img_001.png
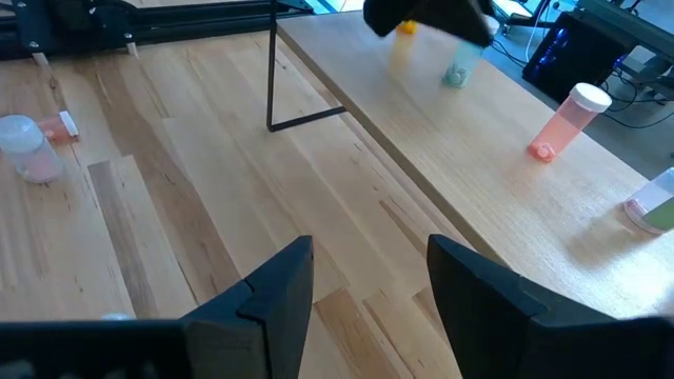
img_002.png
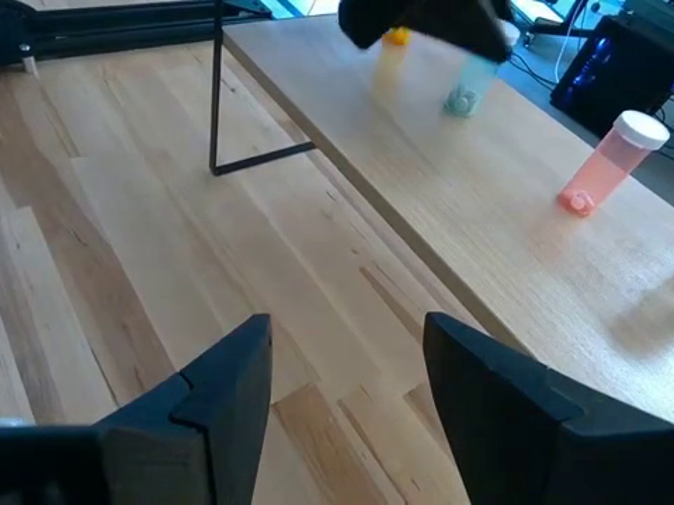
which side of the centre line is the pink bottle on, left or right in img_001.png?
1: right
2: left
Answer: 1
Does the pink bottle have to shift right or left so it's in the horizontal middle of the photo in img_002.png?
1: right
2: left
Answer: 2
